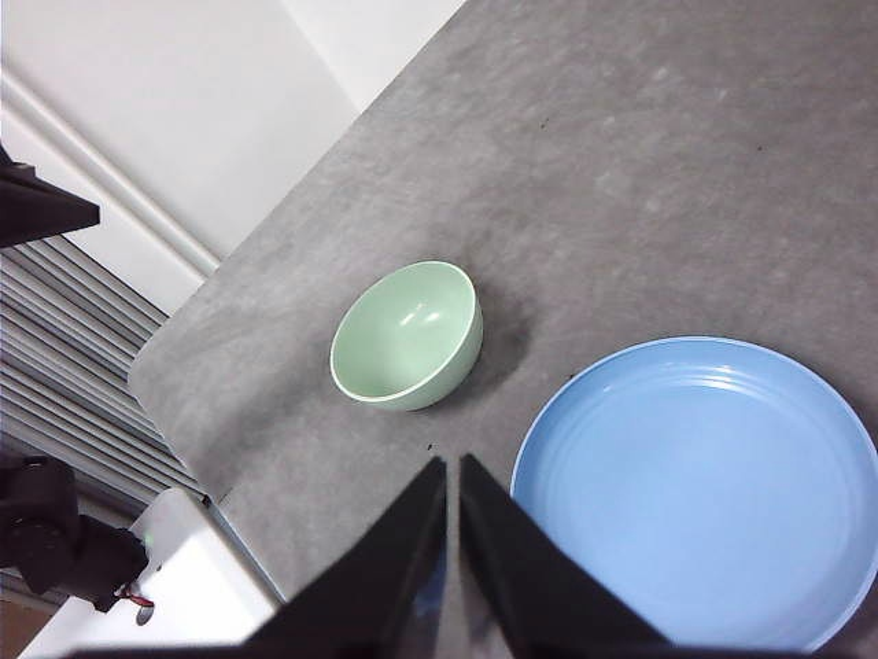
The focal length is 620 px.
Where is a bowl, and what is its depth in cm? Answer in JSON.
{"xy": [406, 335], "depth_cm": 55.9}
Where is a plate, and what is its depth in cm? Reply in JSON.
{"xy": [696, 490], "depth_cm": 35.6}
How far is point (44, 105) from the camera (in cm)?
108.1
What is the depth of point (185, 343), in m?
0.737
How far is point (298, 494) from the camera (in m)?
0.511
